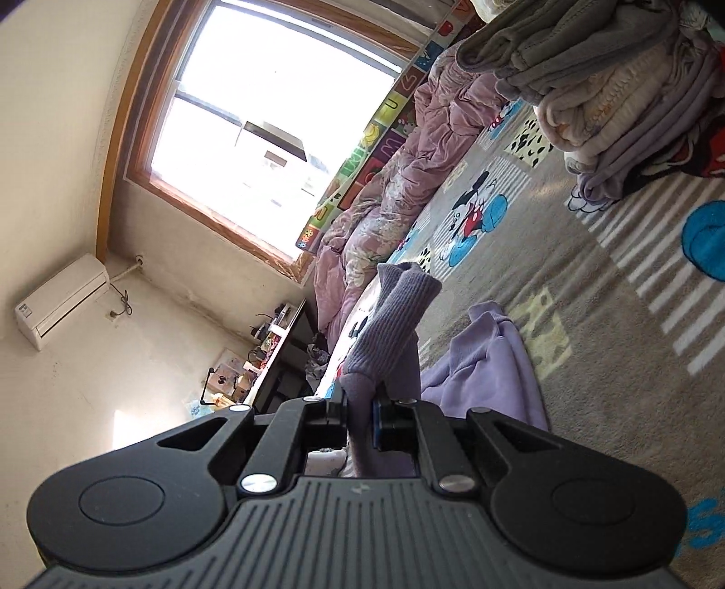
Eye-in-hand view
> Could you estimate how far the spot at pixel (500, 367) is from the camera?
0.30 metres
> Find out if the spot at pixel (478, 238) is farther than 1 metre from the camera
no
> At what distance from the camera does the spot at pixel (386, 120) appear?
1.49 metres
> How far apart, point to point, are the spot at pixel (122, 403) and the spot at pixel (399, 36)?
2.55 metres
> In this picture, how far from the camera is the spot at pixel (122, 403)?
1.63 metres
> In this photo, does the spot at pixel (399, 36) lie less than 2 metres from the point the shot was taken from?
yes
